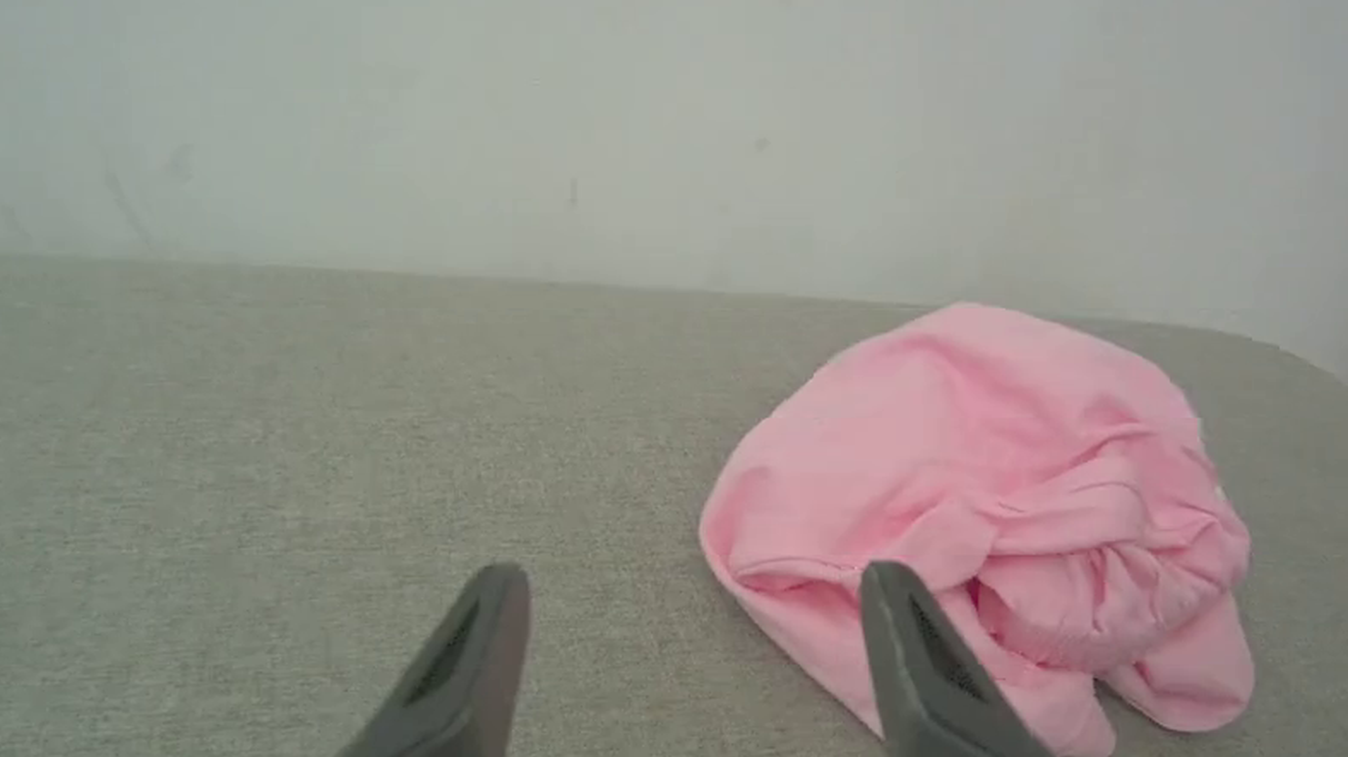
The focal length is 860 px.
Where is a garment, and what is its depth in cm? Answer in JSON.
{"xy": [978, 454], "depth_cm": 25.3}
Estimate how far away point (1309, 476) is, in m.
0.436
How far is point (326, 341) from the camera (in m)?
0.335
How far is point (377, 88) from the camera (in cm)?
49.1
